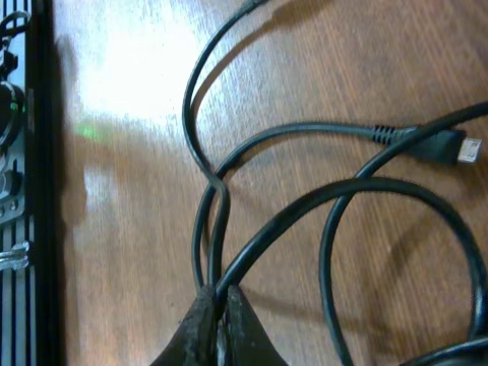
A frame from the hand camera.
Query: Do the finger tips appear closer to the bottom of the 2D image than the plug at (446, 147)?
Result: yes
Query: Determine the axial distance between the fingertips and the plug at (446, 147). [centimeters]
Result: 6.6 cm
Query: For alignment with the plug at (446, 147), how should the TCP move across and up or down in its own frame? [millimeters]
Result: right: 97 mm and up: 25 mm
